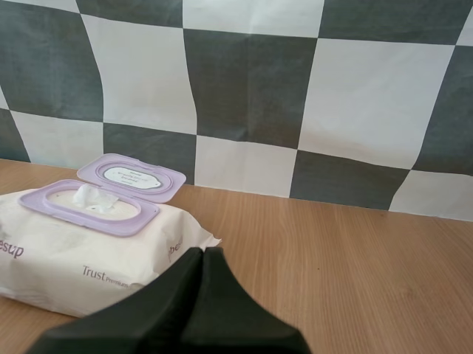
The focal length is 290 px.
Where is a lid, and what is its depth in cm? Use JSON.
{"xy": [127, 176], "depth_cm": 33.5}
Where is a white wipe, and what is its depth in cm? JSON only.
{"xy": [63, 267], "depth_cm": 21.1}
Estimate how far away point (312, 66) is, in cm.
34.3
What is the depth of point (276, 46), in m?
0.34
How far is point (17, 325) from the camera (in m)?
0.24
